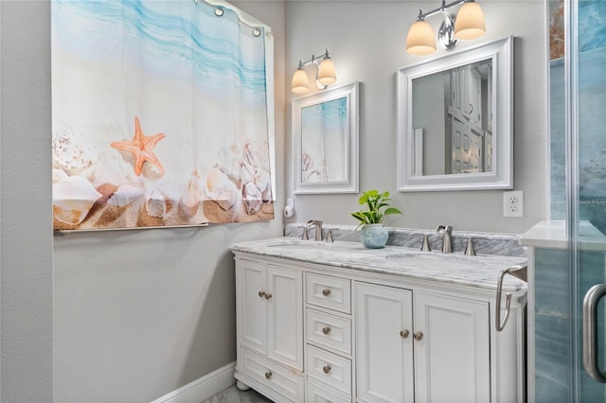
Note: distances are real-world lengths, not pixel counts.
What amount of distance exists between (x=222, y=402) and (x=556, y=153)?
6.72 feet

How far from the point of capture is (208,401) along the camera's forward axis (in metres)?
1.92

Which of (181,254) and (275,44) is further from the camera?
(275,44)

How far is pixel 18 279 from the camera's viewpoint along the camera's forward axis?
714mm

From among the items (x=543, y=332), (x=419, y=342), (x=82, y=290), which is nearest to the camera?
(x=543, y=332)

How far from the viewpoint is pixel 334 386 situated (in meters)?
1.51

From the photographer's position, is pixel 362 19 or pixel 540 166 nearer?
pixel 540 166

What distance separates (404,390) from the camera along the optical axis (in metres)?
1.29

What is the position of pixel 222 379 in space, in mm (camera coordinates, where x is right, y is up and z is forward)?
(-478, -1054, 2023)

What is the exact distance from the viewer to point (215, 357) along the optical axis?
2.02m

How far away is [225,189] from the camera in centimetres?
202

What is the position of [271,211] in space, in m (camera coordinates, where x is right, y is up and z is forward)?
(-0.21, -0.07, 2.30)

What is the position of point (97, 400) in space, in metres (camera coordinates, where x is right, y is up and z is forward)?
(-0.92, -0.89, 1.53)

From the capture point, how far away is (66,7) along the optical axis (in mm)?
1411

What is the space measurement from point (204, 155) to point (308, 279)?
90 cm

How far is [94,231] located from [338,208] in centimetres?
134

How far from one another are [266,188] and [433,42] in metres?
1.26

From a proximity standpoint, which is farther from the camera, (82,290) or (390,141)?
(390,141)

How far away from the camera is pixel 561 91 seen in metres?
1.39

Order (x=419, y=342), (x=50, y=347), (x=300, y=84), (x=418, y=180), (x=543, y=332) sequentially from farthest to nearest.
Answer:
(x=300, y=84) → (x=418, y=180) → (x=419, y=342) → (x=543, y=332) → (x=50, y=347)

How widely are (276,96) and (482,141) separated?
55.5 inches

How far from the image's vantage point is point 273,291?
1792mm

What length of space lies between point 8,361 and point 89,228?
34.1 inches
